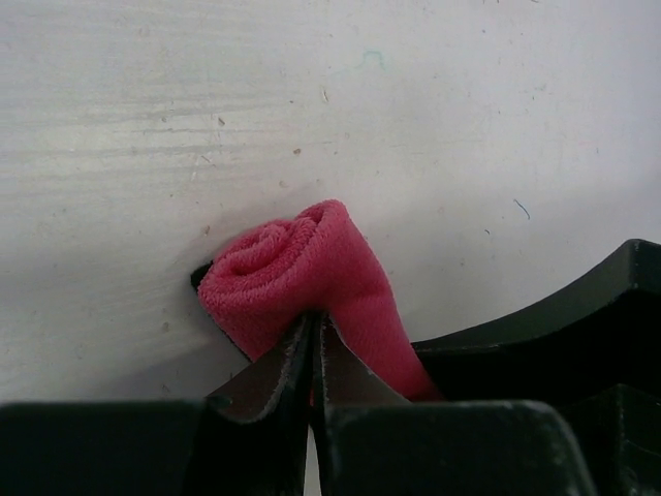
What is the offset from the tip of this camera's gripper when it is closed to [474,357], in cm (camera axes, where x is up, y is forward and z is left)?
(-1.5, 0.1, -5.9)

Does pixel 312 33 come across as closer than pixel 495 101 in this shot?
Yes

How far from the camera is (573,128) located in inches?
12.50

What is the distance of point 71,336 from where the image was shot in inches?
4.75

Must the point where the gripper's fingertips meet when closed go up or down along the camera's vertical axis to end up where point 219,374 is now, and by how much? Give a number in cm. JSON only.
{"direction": "down", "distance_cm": 2.1}

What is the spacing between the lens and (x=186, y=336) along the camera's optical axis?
0.463 feet

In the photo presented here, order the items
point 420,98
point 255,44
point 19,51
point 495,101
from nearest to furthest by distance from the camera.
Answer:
point 19,51 → point 255,44 → point 420,98 → point 495,101

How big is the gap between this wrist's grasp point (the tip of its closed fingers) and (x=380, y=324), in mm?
25

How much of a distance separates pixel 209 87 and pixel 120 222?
5.7cm

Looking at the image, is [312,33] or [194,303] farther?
[312,33]

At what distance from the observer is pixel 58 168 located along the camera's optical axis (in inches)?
4.63

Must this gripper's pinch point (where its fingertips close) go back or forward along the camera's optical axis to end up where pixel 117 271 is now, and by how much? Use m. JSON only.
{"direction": "back", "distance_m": 0.021}

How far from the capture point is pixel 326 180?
175mm

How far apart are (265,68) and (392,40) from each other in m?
0.076

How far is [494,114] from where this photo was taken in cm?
25.0

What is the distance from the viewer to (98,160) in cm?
12.4

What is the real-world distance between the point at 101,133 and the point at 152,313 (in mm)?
59

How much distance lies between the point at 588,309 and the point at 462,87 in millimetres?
160

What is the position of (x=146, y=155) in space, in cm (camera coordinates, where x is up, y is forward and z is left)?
(3.2, 13.2, 6.3)

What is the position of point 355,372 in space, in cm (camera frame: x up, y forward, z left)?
(-2.7, 8.9, -0.4)

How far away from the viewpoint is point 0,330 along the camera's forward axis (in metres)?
0.111

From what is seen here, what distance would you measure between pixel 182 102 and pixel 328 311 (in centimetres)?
8.9

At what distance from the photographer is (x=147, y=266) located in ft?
0.436

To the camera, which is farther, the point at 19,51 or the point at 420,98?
the point at 420,98

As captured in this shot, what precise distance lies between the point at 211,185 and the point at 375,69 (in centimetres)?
10.0

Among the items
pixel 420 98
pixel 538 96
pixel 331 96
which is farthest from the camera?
pixel 538 96

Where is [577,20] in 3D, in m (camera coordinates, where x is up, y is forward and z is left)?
(0.184, 0.316, -0.191)
